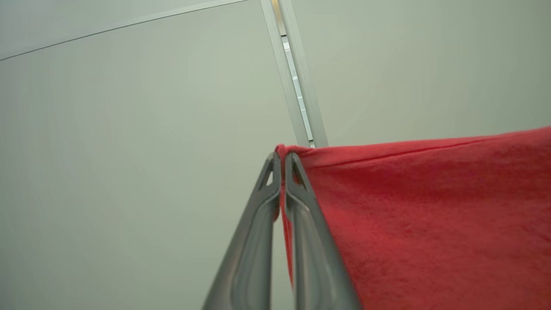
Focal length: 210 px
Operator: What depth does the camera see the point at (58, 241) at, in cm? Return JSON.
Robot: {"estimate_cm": 52.4}
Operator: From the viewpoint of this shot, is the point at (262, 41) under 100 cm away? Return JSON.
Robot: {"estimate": true}
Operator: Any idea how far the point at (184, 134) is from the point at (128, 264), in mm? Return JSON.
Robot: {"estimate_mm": 372}
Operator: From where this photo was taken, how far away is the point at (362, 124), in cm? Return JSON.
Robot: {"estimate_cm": 57.7}
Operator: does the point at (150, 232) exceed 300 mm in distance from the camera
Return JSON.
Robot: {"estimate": true}
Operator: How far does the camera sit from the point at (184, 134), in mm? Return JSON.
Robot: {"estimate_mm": 553}
